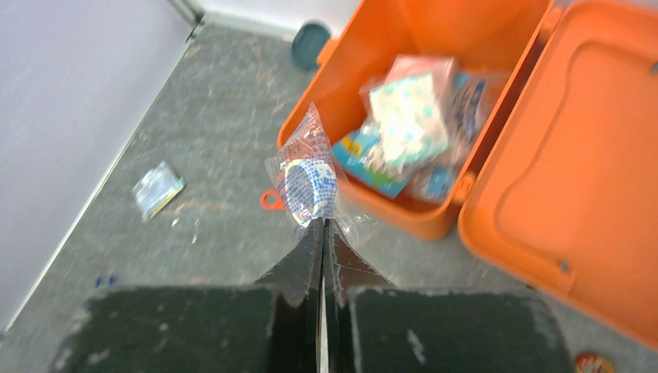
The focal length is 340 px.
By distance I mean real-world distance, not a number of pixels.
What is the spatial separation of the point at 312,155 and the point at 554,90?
205 mm

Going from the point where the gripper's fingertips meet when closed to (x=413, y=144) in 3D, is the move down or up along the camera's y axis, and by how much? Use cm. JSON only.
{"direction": "up", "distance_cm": 5.9}

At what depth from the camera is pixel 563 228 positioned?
234 mm

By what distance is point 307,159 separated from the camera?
0.170 metres

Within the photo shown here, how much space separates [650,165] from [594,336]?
5.75 inches

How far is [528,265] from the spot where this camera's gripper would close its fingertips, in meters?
0.162

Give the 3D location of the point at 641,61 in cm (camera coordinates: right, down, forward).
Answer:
(23.8, -9.6, 25.2)

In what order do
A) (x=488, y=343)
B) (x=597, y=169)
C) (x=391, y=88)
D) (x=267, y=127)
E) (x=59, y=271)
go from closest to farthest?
(x=488, y=343), (x=597, y=169), (x=391, y=88), (x=267, y=127), (x=59, y=271)

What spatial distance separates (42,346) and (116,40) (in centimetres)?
49.0

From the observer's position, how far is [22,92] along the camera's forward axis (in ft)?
1.595

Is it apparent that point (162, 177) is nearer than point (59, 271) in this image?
Yes

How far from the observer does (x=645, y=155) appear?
0.786 feet

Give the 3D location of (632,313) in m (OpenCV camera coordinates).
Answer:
(0.191, 0.079, 0.208)

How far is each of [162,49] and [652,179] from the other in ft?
2.354

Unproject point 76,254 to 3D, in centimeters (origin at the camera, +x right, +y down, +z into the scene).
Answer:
(-39.4, 10.5, 52.2)

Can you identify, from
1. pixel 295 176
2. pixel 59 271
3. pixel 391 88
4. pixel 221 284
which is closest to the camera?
pixel 295 176

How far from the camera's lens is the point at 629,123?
247mm

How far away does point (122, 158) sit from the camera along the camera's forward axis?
1.826 ft

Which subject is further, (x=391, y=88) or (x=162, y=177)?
(x=162, y=177)

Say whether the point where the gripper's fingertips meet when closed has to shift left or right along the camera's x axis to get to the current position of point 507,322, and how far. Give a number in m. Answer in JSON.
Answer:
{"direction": "right", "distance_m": 0.019}

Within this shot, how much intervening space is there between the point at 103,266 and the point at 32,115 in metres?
0.255

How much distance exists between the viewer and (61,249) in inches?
21.14

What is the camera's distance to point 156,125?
55.4 cm

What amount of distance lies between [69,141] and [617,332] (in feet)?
2.476

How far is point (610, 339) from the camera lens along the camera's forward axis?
0.273 meters

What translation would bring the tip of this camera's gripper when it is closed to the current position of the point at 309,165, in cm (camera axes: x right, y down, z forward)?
(-0.7, -2.8, 1.7)

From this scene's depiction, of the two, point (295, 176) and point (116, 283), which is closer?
point (295, 176)
